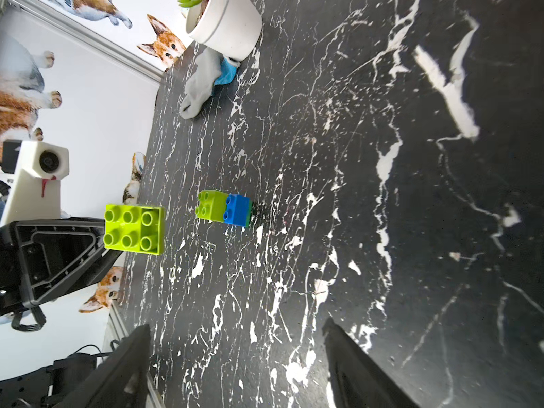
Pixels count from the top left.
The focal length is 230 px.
Right or left — which way should the gripper go to line up with the lime-green brick at column 133, row 223?
=> left
Which side of the image would the lime-green brick at column 133, row 223 move toward on its way to the blue brick at column 239, row 204, the left or the right?
=> right
Is the blue brick at column 239, row 204 farther from or closer to the camera than the lime-green brick at column 133, row 223? State which.
=> farther
